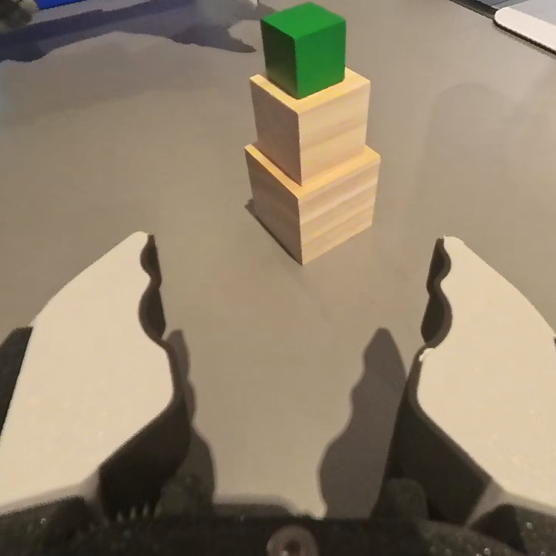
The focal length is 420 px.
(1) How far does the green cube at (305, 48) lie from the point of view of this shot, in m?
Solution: 0.158 m.
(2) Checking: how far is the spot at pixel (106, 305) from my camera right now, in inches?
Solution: 3.7 in from the camera.
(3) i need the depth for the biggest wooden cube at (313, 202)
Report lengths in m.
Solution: Maybe 0.201 m.
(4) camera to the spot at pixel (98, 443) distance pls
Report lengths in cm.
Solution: I'd say 6.7 cm.
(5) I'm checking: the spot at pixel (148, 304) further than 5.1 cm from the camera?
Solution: yes
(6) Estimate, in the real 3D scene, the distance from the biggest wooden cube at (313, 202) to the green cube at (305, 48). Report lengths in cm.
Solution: They're about 6.8 cm apart.
